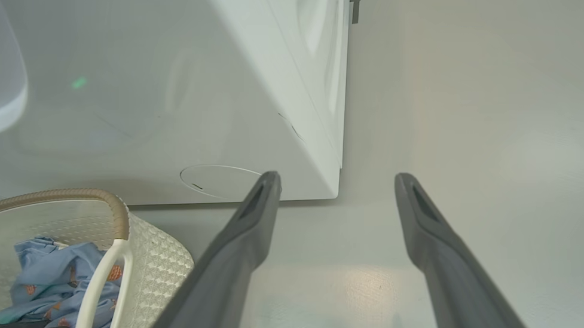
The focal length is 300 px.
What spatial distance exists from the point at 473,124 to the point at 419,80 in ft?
0.327

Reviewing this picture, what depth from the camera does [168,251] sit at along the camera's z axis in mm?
323

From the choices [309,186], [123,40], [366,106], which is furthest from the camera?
[366,106]

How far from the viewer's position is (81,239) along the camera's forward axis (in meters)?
0.403

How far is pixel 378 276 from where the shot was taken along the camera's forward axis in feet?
0.989

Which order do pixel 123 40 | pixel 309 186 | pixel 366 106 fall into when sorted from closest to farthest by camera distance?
pixel 123 40 < pixel 309 186 < pixel 366 106

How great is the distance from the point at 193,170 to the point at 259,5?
0.568ft

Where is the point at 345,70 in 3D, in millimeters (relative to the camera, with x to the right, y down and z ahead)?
(78, -137, 420)

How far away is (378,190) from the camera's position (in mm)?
345

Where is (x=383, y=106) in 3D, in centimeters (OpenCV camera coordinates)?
(12.7, -8.1, 40.0)

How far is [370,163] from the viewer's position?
36.5 cm

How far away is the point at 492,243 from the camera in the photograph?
281 millimetres

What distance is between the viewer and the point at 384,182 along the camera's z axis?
347 millimetres

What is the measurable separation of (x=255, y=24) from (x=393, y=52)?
0.344 metres

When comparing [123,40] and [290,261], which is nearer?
[123,40]

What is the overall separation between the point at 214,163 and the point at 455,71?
1.132ft

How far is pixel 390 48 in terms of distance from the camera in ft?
1.464

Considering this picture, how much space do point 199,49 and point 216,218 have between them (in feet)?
0.915

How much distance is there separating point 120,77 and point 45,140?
13.9 cm

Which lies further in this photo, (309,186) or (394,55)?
(394,55)

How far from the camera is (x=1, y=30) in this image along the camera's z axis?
0.173 m

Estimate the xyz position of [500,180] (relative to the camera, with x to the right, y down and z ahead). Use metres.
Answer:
(0.231, 0.019, 0.305)

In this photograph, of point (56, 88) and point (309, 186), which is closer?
point (56, 88)
